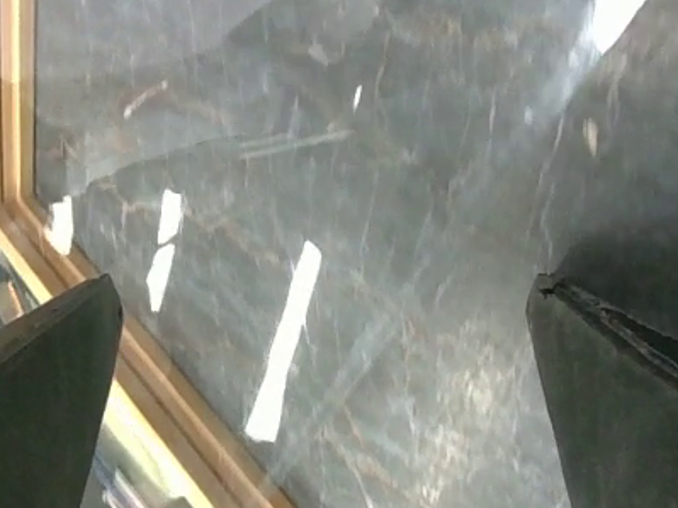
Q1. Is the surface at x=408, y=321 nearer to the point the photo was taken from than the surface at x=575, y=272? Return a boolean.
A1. false

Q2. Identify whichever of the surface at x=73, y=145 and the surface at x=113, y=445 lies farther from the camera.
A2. Of the two, the surface at x=73, y=145 and the surface at x=113, y=445, the farther is the surface at x=113, y=445.

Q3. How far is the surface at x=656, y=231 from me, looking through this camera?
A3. The scene depth at the surface at x=656, y=231 is 13.3 centimetres.

